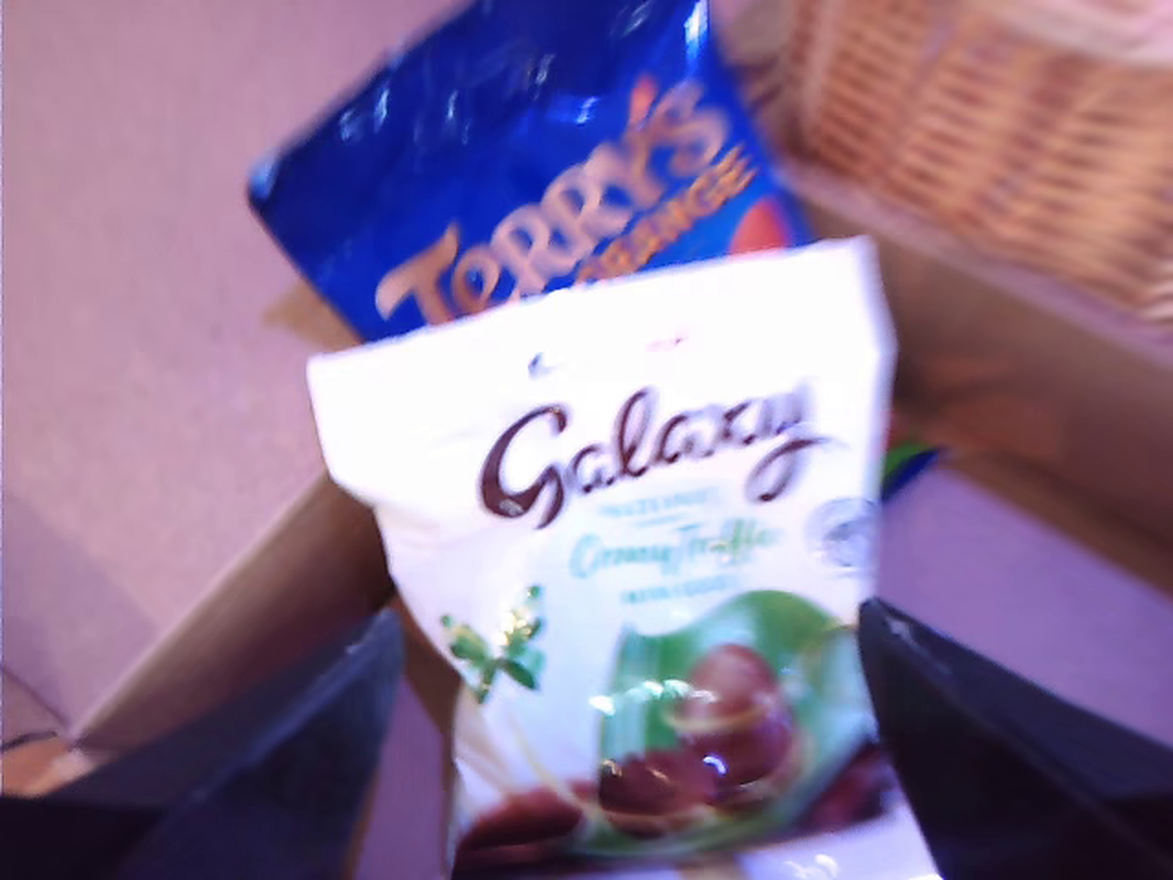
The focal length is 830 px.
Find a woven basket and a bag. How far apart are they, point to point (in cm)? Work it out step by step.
Woven basket: pixel (1012, 120), depth ≈ 17.0 cm
Bag: pixel (616, 477), depth ≈ 16.5 cm
Offset across the image ≈ 10.9 cm
Depth offset = 17.0 - 16.5 = 0.5 cm
Distance = sqrt(offset across the image^2 + depth offset^2) = sqrt(10.9^2 + 0.5^2) = 10.9 cm
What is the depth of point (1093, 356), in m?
0.179
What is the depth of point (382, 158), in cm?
16.4
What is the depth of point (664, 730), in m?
0.160
